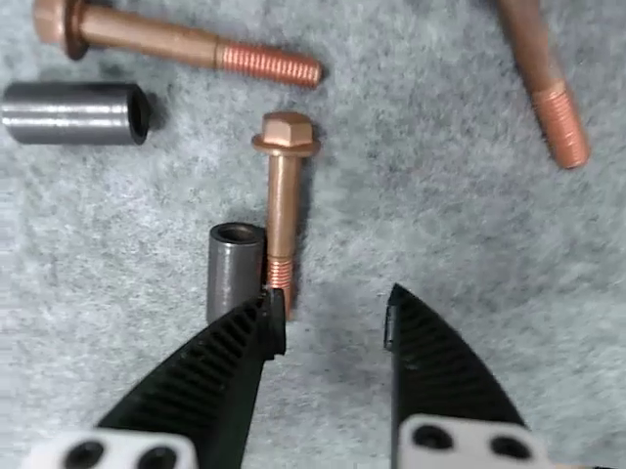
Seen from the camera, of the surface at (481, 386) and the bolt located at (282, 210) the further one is the bolt located at (282, 210).
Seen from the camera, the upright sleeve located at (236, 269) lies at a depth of 15.0 cm.
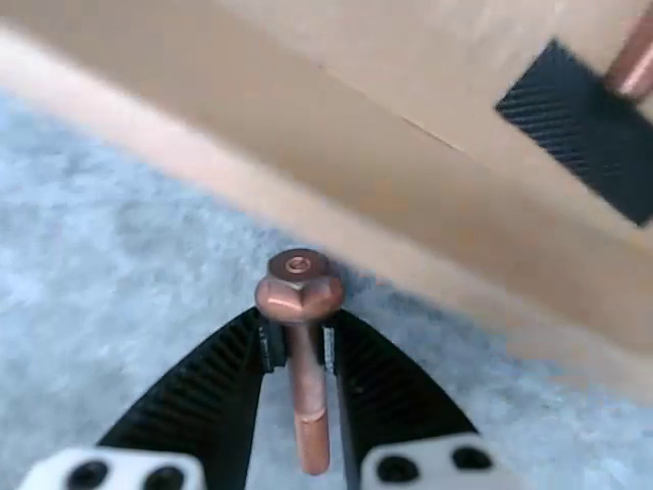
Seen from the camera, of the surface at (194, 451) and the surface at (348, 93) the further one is the surface at (348, 93).
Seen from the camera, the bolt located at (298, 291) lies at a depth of 11.0 cm.
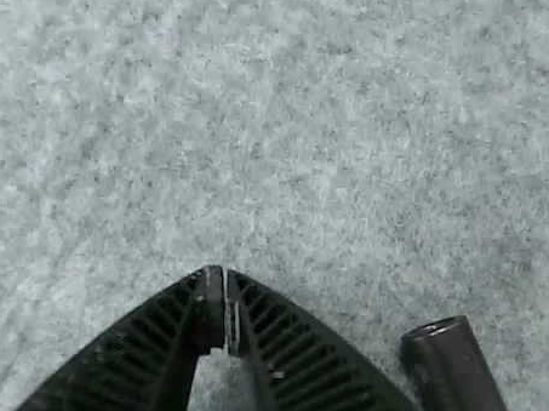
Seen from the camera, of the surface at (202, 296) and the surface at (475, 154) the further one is the surface at (475, 154).
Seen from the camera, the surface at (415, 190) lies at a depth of 16.2 cm.
